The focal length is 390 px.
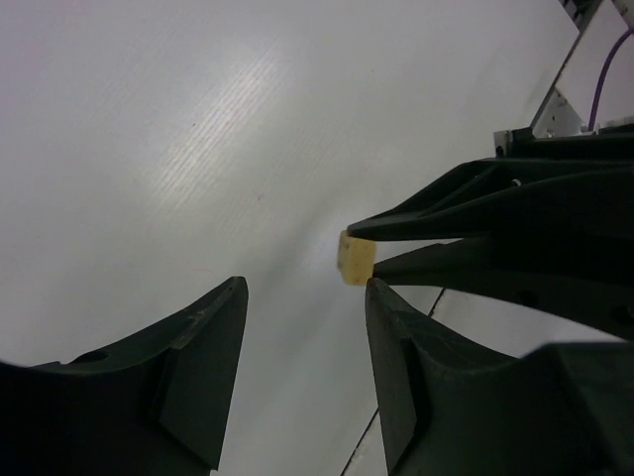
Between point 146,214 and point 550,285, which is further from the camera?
point 146,214

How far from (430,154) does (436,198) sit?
11.89 inches

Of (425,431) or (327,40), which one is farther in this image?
(327,40)

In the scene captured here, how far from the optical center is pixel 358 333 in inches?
17.76

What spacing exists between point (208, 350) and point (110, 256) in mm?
292

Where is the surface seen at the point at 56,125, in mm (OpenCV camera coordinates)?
(-222, -99, 323)

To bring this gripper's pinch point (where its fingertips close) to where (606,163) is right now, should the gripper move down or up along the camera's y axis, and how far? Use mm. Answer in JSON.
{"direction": "up", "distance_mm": 45}

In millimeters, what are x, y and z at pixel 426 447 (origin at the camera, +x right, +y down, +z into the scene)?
(20, 38, 72)

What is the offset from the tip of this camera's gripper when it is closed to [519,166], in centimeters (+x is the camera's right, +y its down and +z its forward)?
(9.4, -5.0, 2.0)

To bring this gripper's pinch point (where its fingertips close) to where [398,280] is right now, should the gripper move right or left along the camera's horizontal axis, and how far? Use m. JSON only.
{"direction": "right", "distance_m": 0.044}

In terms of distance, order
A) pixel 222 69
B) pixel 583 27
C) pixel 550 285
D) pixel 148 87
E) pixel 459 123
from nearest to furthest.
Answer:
pixel 550 285
pixel 148 87
pixel 222 69
pixel 459 123
pixel 583 27

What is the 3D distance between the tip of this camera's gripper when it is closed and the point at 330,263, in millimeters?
284

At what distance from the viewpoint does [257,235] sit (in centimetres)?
39.7

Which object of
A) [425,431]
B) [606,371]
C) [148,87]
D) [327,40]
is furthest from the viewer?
[327,40]

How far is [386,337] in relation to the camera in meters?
0.100

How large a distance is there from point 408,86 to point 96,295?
0.404 m

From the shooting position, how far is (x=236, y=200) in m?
0.387

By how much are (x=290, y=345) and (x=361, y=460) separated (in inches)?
6.81

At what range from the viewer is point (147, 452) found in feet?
0.229

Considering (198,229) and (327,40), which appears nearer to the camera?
(198,229)

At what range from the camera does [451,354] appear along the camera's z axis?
0.074m

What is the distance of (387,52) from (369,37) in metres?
0.027

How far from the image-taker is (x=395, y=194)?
463 mm

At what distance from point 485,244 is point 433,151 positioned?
1.090ft

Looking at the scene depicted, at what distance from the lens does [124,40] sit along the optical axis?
1.115 feet

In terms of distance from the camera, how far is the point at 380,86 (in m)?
0.449

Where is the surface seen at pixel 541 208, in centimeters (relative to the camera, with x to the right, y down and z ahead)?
(8.2, -1.3, 14.2)
